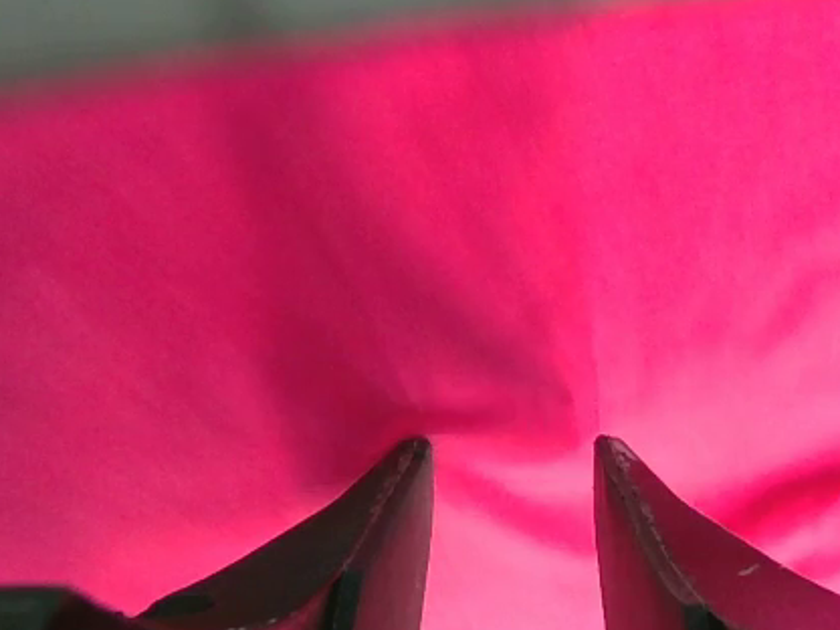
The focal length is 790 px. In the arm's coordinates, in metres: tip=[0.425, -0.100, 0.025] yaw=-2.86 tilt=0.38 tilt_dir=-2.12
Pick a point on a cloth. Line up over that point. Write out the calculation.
Cloth: at (495, 233)
Spot straight below the gripper: (504, 442)
Offset right in the image ≈ -0.001 m
Offset up in the image ≈ 0.046 m
Image right, in the arm's axes = (cos(yaw), sin(yaw)) = (cos(-2.86), sin(-2.86)) = (-0.961, -0.278)
Image up, in the arm's axes = (-sin(yaw), cos(yaw)) = (0.278, -0.961)
Move = offset right · image right + offset up · image up = -0.001 · (-0.961, -0.278) + 0.046 · (0.278, -0.961) = (0.014, -0.044) m
New position = tip + move = (0.425, -0.100) + (0.014, -0.044) = (0.439, -0.144) m
Distance to move = √(0.014² + (-0.044)²) = 0.046 m
Lined up already (within 0.02 m)? 0.046 ≥ 0.02, so no
